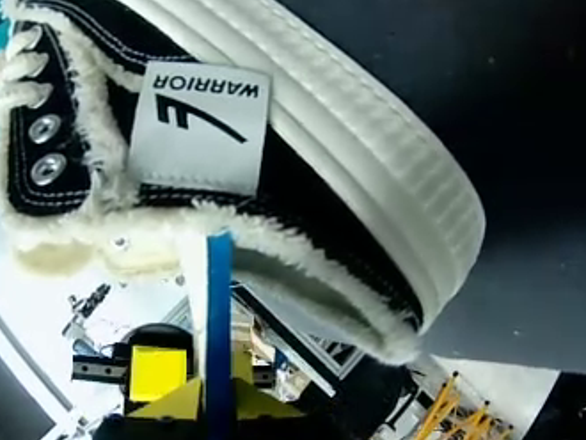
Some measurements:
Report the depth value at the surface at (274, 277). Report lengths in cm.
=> 11.2cm
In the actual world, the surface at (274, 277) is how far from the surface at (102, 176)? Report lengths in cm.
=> 5.8cm
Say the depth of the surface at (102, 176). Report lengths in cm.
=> 8.8cm
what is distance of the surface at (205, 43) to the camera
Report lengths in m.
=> 0.102m
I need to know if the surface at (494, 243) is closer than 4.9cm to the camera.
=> No
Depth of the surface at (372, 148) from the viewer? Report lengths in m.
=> 0.105m
